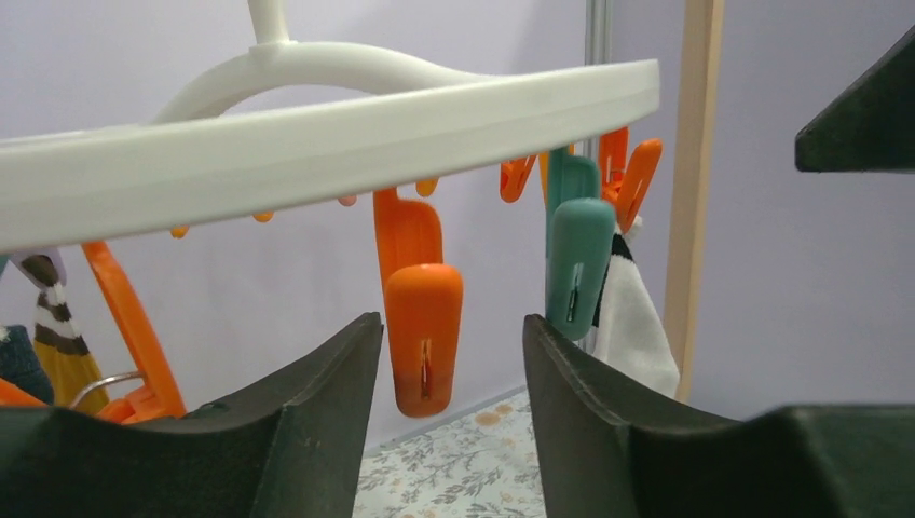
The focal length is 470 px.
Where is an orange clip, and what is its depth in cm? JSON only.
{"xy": [421, 283], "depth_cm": 11.3}
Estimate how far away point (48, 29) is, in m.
0.424
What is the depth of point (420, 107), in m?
0.089
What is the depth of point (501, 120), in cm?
9.8
